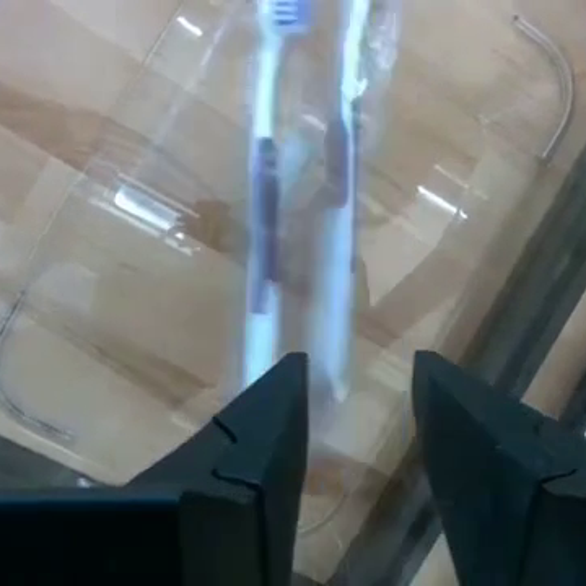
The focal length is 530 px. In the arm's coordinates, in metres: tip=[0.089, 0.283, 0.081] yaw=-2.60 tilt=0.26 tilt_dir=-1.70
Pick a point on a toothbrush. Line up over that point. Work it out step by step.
Toothbrush: at (264, 227)
Where the gripper would land: (312, 302)
Error right in the picture ≈ -0.017 m
Error up in the picture ≈ 0.028 m
Picture right, in the arm's axes = (cos(yaw), sin(yaw)) = (cos(-2.60), sin(-2.60)) = (-0.857, -0.516)
Picture up, in the arm's axes = (-sin(yaw), cos(yaw)) = (0.516, -0.857)
Move = error right × picture right + error up × picture up = -0.017 × (-0.857, -0.516) + 0.028 × (0.516, -0.857) = (0.029, -0.015) m
Goal = tip + move = (0.089, 0.283) + (0.029, -0.015) = (0.118, 0.268) m
Distance to move = √(0.029² + (-0.015)²) = 0.033 m
Lined up already (within 0.02 m)? 0.033 ≥ 0.02, so no
